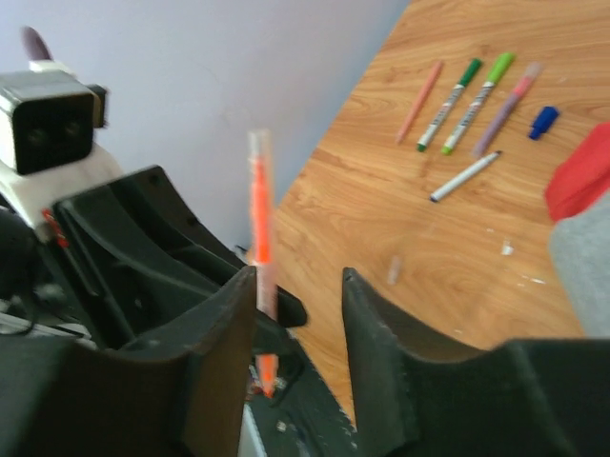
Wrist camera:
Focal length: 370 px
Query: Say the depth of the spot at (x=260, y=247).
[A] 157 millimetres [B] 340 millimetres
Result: A
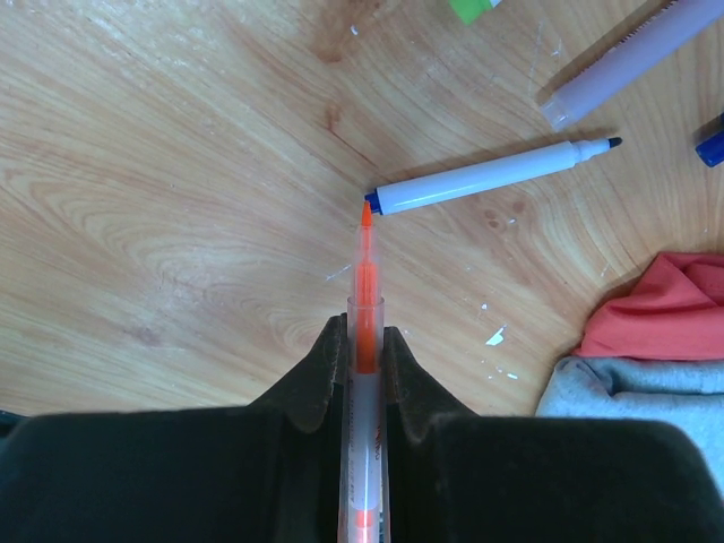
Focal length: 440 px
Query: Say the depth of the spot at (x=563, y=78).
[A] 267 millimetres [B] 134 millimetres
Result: B
